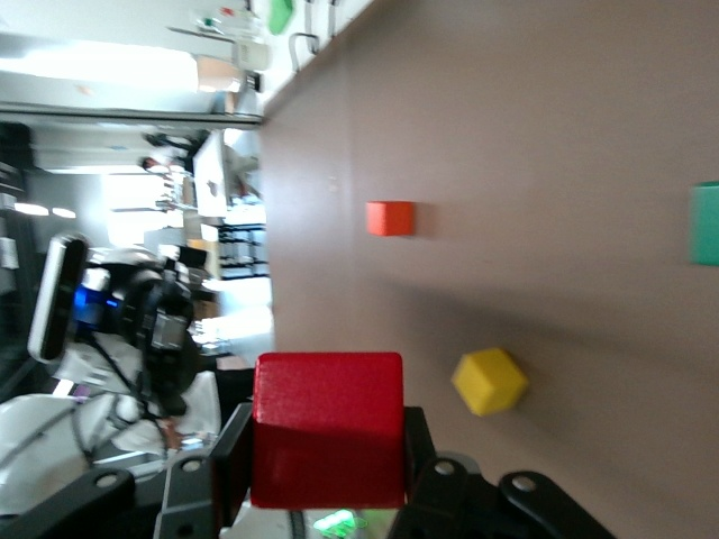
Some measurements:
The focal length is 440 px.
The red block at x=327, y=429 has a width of 4.9 centimeters.
